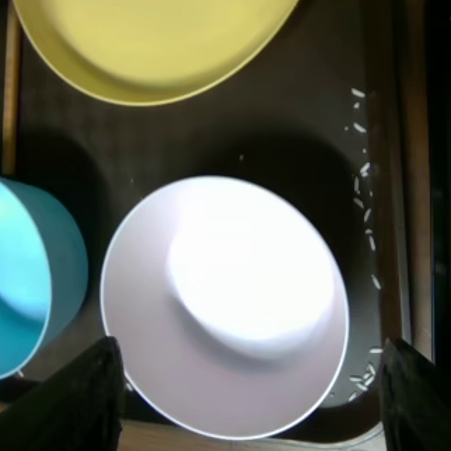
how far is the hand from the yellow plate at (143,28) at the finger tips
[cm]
21.8 cm.
